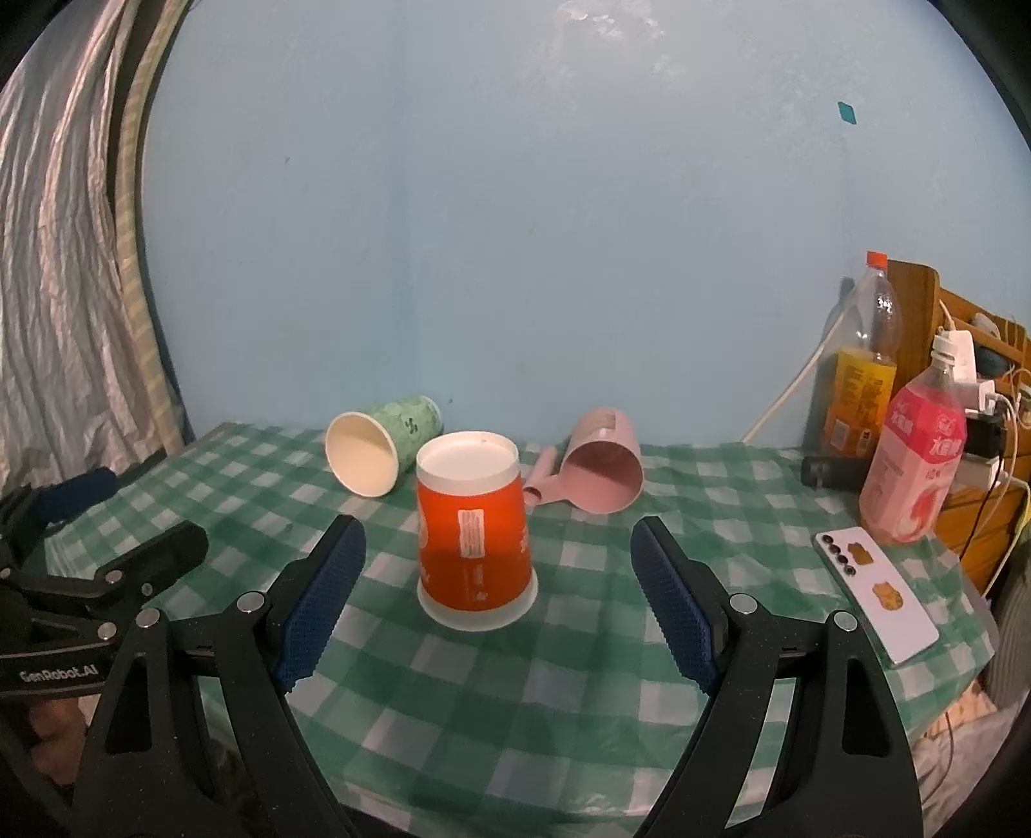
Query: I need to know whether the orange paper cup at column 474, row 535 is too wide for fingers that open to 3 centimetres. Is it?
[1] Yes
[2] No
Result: [1] Yes
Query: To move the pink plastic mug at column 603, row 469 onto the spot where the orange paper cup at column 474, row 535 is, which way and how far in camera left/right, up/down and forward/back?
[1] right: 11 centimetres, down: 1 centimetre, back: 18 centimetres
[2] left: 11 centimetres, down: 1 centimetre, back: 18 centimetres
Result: [2] left: 11 centimetres, down: 1 centimetre, back: 18 centimetres
